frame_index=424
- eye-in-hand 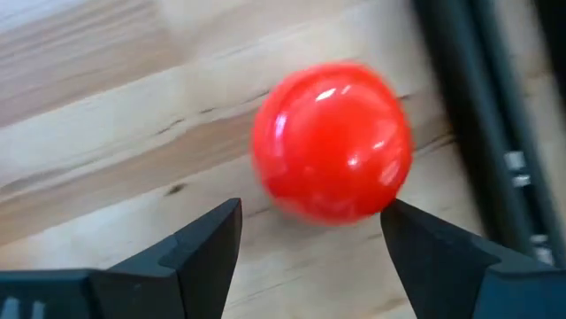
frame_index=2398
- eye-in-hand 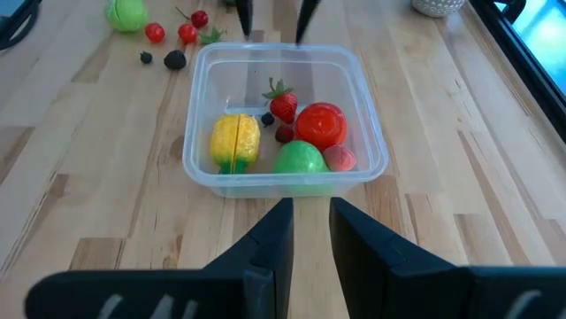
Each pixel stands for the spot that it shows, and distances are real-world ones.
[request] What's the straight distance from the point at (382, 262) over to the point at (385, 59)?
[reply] 40.8cm
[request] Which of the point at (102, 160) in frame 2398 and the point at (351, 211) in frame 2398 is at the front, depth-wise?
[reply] The point at (351, 211) in frame 2398
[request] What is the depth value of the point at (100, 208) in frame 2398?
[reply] 25.3cm
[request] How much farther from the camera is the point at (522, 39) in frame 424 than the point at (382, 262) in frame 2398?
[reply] 7.0cm
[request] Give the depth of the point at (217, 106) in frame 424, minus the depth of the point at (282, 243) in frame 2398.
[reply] 5.1cm
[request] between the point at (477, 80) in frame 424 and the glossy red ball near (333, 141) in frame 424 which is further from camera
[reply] The point at (477, 80) in frame 424
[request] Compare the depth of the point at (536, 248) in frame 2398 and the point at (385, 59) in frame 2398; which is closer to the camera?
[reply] The point at (536, 248) in frame 2398
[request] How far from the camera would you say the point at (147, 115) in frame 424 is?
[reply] 12.0cm
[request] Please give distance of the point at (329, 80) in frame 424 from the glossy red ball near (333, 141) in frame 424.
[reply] 1.9cm
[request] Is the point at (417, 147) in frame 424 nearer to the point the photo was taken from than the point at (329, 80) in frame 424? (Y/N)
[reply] N
